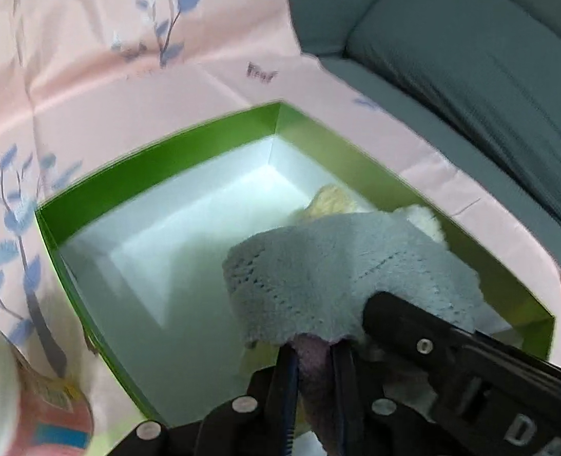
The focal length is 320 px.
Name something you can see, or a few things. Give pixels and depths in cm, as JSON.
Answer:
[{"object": "grey towel", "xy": [351, 280], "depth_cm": 10.7}, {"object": "open green box", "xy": [155, 161], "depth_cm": 19.2}, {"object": "pink cloth", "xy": [89, 59], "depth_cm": 35.4}, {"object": "grey sofa", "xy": [500, 59], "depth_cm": 43.5}]

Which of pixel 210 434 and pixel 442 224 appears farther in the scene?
pixel 442 224

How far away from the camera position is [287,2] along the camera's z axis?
1.650 ft

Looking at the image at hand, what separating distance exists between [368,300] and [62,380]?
7.35 inches

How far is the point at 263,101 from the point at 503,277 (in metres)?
0.344

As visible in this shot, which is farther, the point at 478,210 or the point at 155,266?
the point at 478,210

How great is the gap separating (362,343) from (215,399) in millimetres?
108

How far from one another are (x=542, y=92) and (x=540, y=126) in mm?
74

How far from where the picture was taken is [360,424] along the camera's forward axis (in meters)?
0.062

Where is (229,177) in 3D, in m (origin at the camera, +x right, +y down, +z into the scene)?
(-0.043, -0.043, 0.263)

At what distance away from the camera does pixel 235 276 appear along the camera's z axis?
0.111 metres

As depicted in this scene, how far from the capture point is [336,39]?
2.099ft

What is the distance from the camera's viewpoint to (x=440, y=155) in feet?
1.390

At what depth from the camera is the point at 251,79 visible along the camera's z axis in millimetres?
431

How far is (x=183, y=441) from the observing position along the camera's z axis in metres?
0.063

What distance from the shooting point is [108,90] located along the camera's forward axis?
358 millimetres

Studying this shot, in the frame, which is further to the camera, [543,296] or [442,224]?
[543,296]

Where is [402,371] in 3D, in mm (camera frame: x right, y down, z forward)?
(43, 50, 97)
